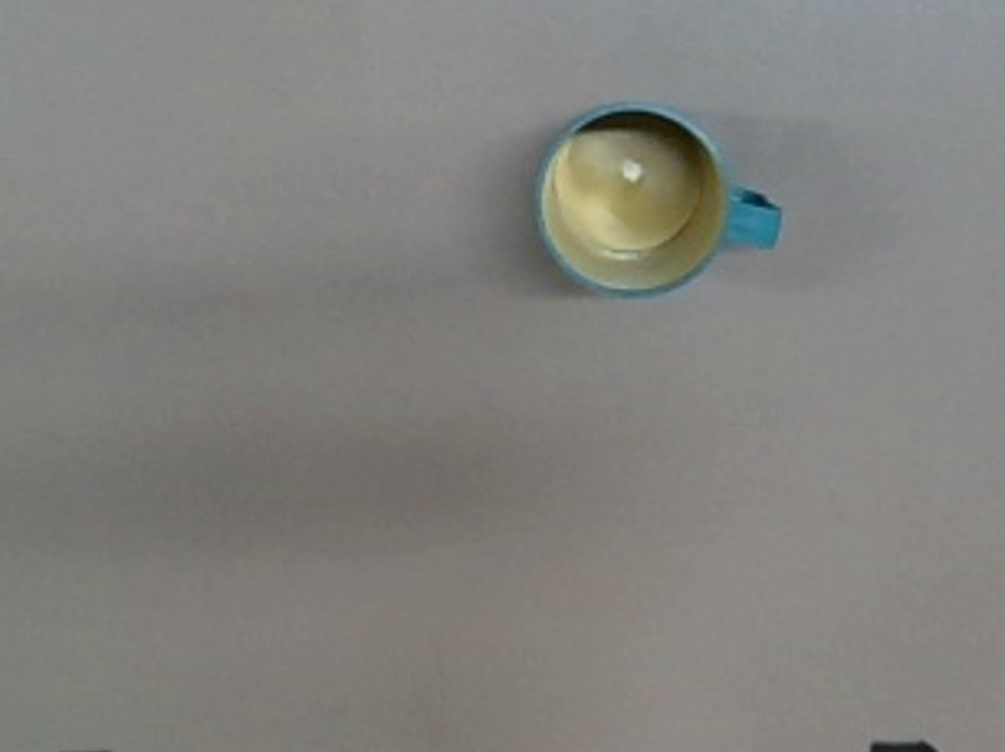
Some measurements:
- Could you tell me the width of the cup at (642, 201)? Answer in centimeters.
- around 9.3 centimeters
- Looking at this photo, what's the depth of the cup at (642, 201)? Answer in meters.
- around 0.626 meters
